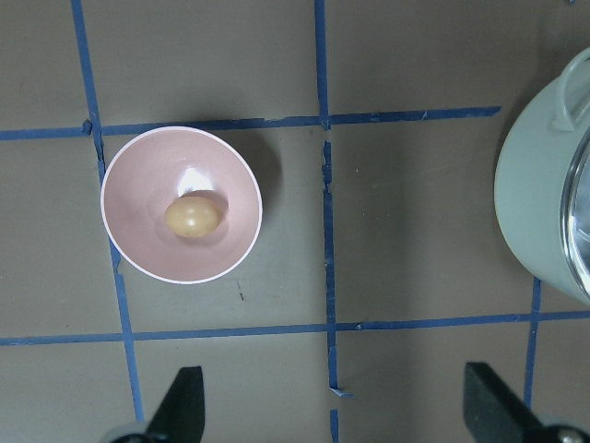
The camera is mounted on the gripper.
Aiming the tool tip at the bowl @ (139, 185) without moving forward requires 173 millimeters left and 67 millimeters up.
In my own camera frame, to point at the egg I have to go up.
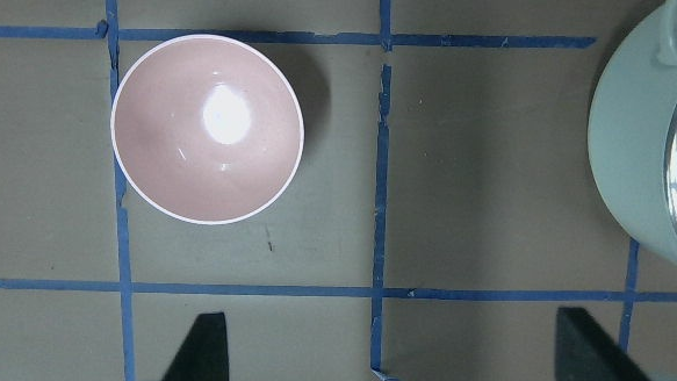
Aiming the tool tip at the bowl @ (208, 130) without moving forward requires 135 millimeters left and 25 millimeters up.
